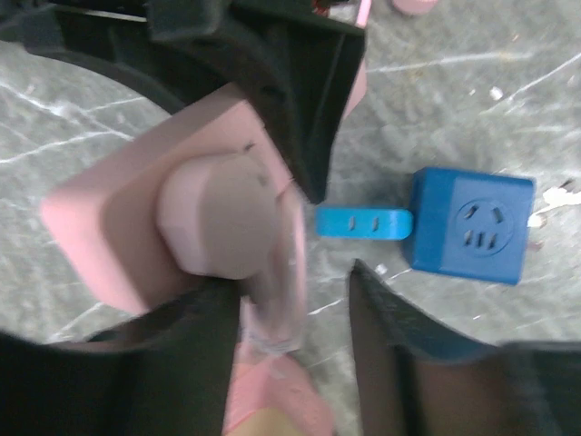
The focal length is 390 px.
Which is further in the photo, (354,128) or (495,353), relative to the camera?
(354,128)

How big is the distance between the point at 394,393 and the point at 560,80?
26.9 centimetres

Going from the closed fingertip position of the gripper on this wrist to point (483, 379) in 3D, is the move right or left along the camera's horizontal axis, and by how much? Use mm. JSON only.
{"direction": "right", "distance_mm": 17}

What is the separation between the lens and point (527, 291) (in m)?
0.255

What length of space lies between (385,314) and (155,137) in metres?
0.083

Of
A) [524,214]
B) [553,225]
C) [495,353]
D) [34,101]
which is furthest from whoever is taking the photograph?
[34,101]

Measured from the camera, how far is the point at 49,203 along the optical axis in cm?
10.4

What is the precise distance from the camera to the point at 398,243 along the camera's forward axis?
0.894 ft

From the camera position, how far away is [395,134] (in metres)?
0.270

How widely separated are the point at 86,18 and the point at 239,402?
24.5cm

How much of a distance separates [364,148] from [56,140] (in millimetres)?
247

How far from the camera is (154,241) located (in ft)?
0.366

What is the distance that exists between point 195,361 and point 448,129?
0.772 ft

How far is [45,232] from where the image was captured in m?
0.331

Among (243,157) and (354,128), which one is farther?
(354,128)

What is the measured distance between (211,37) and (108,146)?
25.5 centimetres

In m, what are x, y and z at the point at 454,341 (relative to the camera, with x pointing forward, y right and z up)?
(0.072, 0.031, -0.024)

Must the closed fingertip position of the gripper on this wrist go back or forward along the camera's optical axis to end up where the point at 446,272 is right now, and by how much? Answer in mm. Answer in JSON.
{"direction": "forward", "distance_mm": 60}

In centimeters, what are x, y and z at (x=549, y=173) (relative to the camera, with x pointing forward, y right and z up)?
(24.9, 17.3, 2.9)

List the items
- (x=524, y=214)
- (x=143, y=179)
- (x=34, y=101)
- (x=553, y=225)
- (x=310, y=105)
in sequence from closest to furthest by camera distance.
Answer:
(x=143, y=179) < (x=310, y=105) < (x=524, y=214) < (x=553, y=225) < (x=34, y=101)

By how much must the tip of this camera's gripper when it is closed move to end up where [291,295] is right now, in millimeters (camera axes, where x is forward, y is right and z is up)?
(4, -2, -12)

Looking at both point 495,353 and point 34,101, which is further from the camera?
point 34,101

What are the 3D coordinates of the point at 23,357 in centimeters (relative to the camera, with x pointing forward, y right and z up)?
(4.2, -2.8, -1.4)

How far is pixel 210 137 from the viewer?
0.126m

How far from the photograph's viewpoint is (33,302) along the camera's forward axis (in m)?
0.337

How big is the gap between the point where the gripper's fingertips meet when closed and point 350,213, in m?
0.075

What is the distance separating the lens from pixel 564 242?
24.9 centimetres
